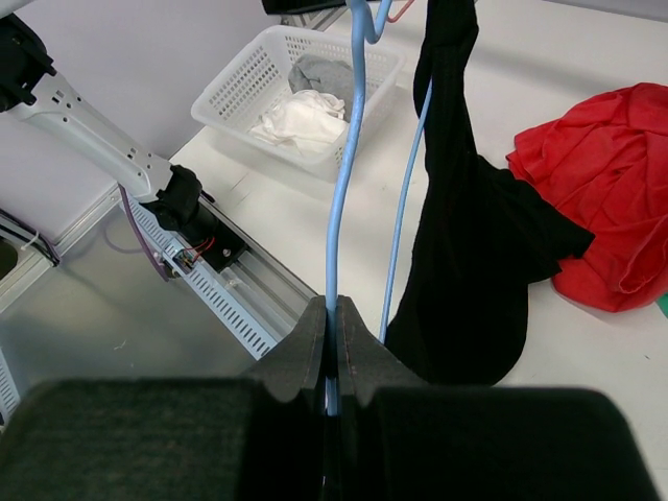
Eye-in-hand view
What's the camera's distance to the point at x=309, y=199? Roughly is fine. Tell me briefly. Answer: The depth of the point at x=309, y=199 is 71 centimetres.
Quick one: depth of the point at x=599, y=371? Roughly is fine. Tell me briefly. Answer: The z-distance from the camera to the point at x=599, y=371 is 46 centimetres.
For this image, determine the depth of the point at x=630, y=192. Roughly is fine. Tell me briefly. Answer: The point at x=630, y=192 lies at roughly 51 centimetres from the camera.
